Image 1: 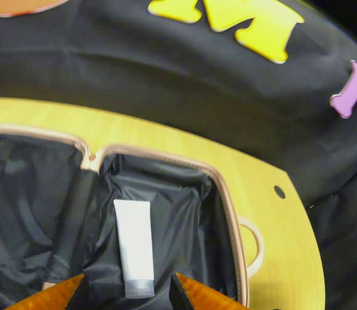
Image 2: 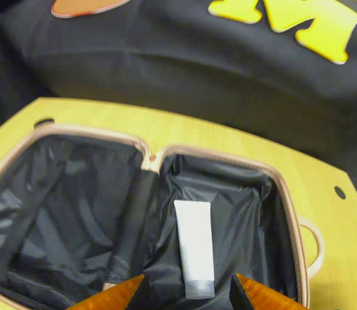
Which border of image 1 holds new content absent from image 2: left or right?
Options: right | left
right

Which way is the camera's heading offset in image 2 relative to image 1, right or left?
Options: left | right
left

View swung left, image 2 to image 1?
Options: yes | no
no

